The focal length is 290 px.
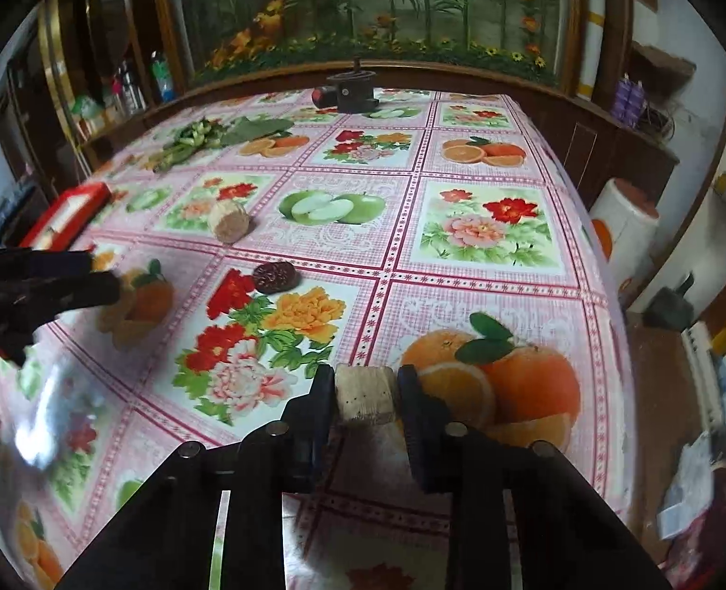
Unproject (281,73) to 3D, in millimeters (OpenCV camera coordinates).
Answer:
(-339, -930, 935)

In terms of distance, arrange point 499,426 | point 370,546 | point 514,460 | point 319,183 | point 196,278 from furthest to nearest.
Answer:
point 319,183 > point 196,278 > point 499,426 > point 370,546 > point 514,460

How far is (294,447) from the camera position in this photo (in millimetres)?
73

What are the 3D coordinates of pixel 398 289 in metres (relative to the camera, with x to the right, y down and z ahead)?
(0.020, -0.003, 0.162)

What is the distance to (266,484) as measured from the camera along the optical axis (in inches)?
2.16

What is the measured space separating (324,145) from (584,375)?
1.057ft

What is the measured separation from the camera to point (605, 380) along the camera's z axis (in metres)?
0.104

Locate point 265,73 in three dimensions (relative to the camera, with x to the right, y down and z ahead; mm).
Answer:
(-419, -958, 946)

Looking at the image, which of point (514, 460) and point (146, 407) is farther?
point (146, 407)

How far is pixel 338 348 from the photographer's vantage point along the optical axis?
0.144 meters

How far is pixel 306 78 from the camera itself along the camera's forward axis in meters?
0.959

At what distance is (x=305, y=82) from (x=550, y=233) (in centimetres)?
122.5

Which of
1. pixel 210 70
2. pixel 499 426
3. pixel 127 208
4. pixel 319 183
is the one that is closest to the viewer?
pixel 499 426

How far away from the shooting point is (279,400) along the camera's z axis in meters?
0.130

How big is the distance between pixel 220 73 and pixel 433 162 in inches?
55.34

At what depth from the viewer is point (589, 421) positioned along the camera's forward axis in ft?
0.311

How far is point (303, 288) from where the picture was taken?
0.172 meters

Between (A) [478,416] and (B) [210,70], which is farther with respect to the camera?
(B) [210,70]

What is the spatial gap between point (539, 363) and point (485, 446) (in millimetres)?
73

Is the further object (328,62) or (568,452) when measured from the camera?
(328,62)

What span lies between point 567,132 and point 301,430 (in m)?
1.334

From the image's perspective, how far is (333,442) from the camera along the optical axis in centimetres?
11.4

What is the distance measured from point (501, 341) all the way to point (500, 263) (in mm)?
53
